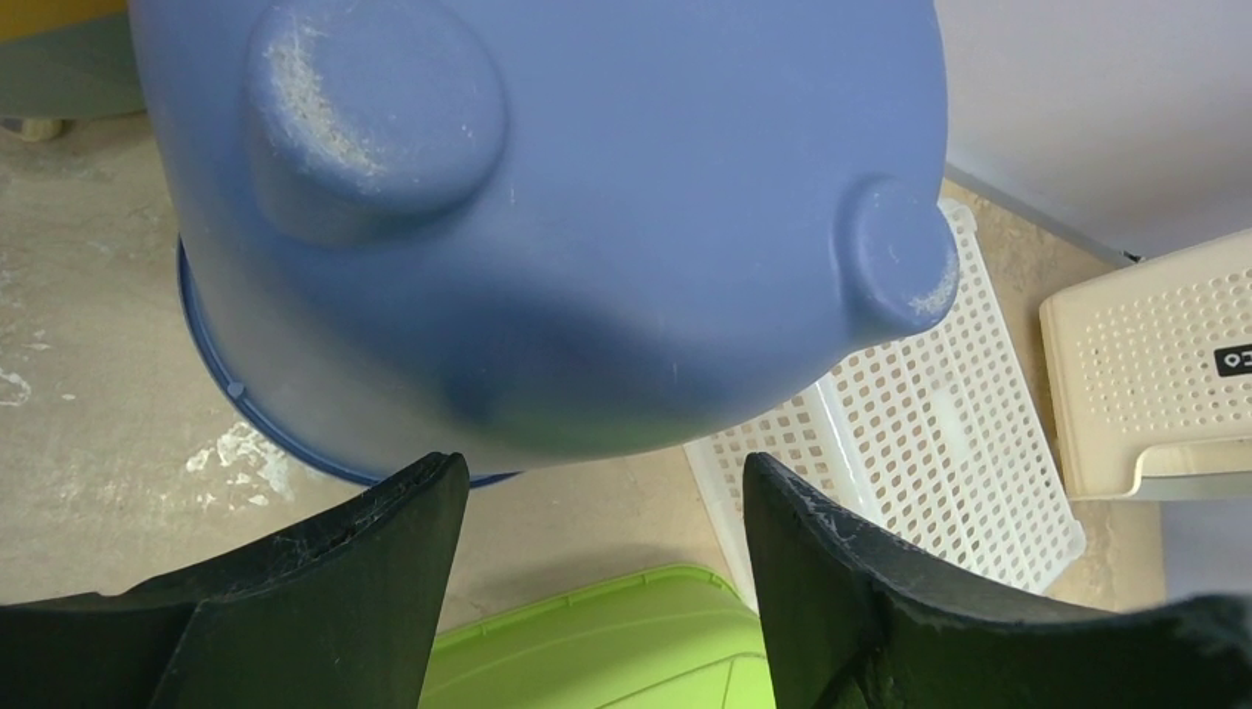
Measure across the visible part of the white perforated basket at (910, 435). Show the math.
Real span ≈ 24.2 cm
Opposite edges: (703, 496), (1025, 384)
Span in pixels = √((1025 - 703)² + (496 - 384)²) = 341 px
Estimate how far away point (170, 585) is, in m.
0.071
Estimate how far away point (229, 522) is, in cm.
30.1
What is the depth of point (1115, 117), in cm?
54.4
